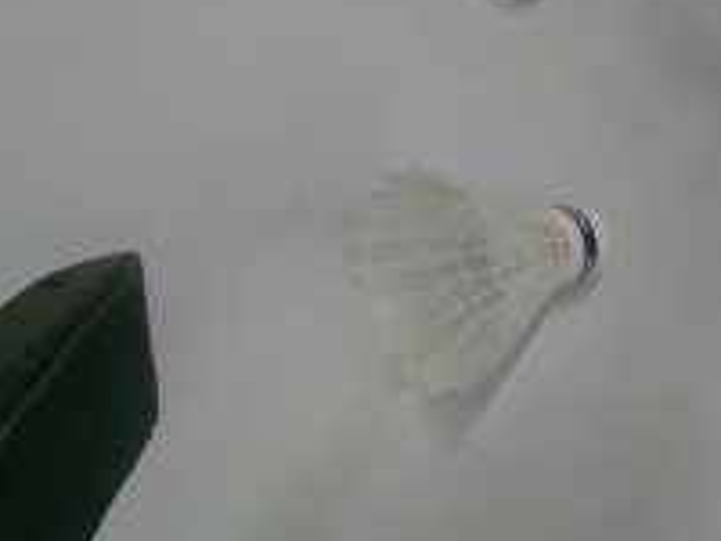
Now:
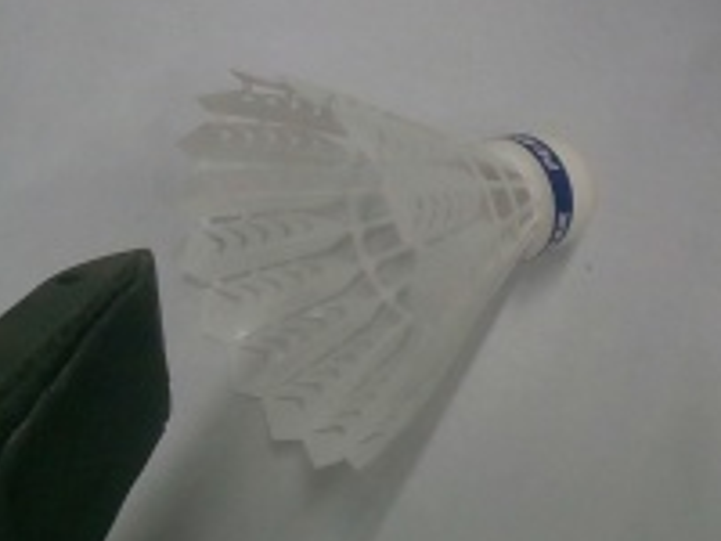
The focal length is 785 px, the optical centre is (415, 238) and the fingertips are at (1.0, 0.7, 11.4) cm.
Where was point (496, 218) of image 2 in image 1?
[548, 259]
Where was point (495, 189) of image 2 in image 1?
[549, 241]
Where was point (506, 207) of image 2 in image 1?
[555, 252]
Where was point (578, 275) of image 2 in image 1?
[599, 298]
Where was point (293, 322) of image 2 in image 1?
[418, 312]
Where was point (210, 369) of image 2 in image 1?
[368, 336]
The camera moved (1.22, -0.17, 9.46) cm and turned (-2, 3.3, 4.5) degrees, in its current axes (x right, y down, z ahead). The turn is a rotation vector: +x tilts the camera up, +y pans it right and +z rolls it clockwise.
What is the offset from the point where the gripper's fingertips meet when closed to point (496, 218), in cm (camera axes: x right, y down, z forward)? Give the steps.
Match in image 1: (548, 259)
Lens distortion: small
With the camera's turn undone = (548, 259) rotated by (2, -3.3, -4.5) degrees = (502, 223)
Shift in x = 502 − 496 = 6 px, too small to triangulate
Depth by eye ≈ 14.3 cm
Right of the camera = (x − centre x) × depth / focal length = (496 − 415) × 14.3 / 785 = 1.5 cm
Down from the camera = (y − centre y) × depth / focal length = (218 − 238) × 14.3 / 785 = -0.4 cm
From the fingertips = (right, down, depth) − fingertips = (1.5, -0.4, 14.3) − (1.0, 0.7, 11.4) = (0.5, -1.1, 2.9) cm
Would the fingertips close on that exact spot? no
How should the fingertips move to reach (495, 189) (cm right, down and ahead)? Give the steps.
Match in image 1: (549, 241)
Lens distortion: small, but the parallax is too slight for a reliable depth
Depth by eye ≈ 14.4 cm
Right of the camera = (x − centre x) × depth / focal length = (495 − 415) × 14.4 / 785 = 1.5 cm
Down from the camera = (y − centre y) × depth / focal length = (189 − 238) × 14.4 / 785 = -0.9 cm
From the fingertips = (right, down, depth) − fingertips = (1.5, -0.9, 14.4) − (1.0, 0.7, 11.4) = (0.5, -1.6, 3.0) cm
Would the fingertips close on that exact spot? no
